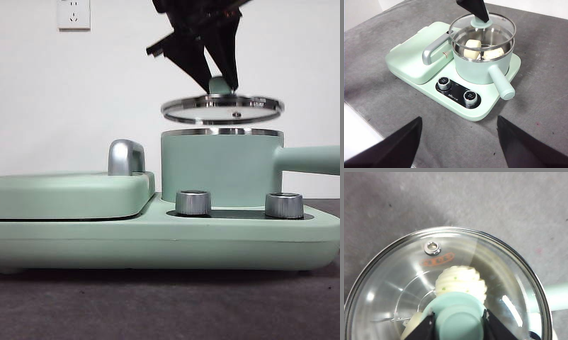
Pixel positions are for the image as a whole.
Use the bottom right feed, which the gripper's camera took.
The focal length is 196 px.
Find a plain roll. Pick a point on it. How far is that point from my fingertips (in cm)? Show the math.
Where the fingertips would meet: pixel (461, 317), depth ≈ 12.3 cm
Plain roll: pixel (412, 324), depth ≈ 19.6 cm
Ahead = object depth - fingertip depth = 19.6 - 12.3 = 7.3 cm
Right of the fingertips ≈ -4.8 cm
Down from the fingertips ≈ 2.4 cm
Distance = sqrt(ahead^2 + right^2 + down^2) = sqrt(7.3^2 + (-4.8)^2 + 2.4^2) = 9.1 cm
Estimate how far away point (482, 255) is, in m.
0.188
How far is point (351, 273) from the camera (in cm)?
30.1
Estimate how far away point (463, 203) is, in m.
0.347
